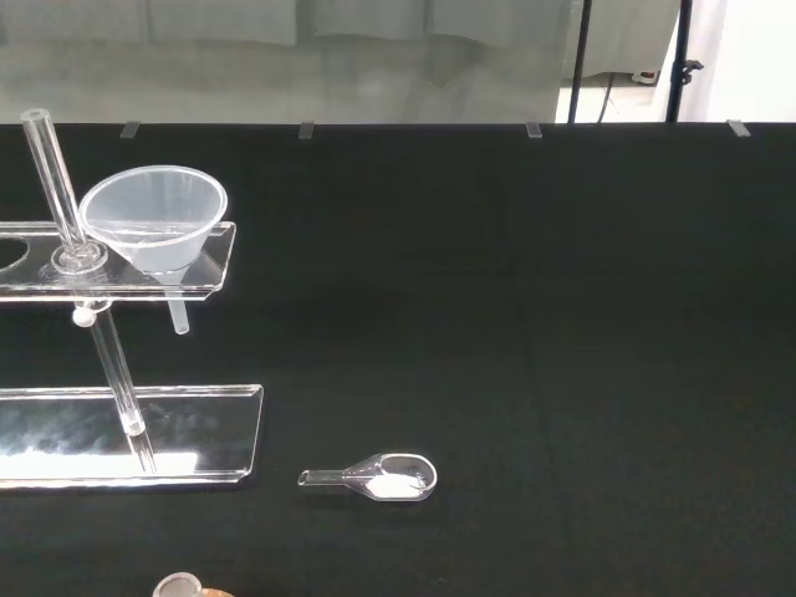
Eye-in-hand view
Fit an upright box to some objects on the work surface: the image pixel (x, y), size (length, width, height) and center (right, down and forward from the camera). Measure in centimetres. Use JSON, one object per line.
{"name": "clear glass flask", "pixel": [378, 476], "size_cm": [10.6, 2.9, 2.0], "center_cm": [-2.3, 13.9, 59.1]}

